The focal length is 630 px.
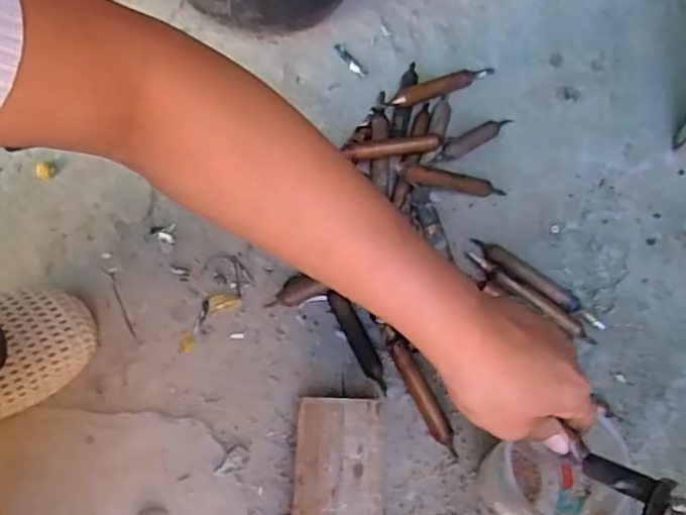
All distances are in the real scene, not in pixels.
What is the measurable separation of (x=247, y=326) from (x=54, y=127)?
361mm

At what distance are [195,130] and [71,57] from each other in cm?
5.7

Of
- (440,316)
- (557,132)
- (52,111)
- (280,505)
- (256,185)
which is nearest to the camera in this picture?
(52,111)

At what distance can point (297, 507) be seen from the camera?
0.500 meters

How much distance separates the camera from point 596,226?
2.118 feet

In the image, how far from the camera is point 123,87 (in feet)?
0.856

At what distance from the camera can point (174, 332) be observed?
590 millimetres

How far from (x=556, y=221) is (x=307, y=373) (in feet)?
0.972

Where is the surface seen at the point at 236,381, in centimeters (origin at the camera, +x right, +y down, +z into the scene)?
(-9.8, 11.4, 58.1)

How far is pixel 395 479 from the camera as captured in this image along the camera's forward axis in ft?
1.833

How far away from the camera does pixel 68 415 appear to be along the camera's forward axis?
1.826 ft

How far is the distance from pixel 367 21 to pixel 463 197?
228mm

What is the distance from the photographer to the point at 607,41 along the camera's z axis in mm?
703

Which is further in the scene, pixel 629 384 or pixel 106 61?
pixel 629 384

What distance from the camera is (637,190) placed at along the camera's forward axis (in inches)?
25.73

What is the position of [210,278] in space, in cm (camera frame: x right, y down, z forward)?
(-12.9, 2.0, 61.3)

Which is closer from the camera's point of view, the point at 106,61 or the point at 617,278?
the point at 106,61

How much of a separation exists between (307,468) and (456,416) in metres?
0.152

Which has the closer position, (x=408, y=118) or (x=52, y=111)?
(x=52, y=111)

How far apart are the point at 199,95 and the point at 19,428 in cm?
41.4

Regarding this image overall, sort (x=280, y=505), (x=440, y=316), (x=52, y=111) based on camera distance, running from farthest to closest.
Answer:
1. (x=280, y=505)
2. (x=440, y=316)
3. (x=52, y=111)

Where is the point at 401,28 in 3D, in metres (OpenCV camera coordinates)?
(0.064, -0.253, 0.699)

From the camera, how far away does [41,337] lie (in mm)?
540
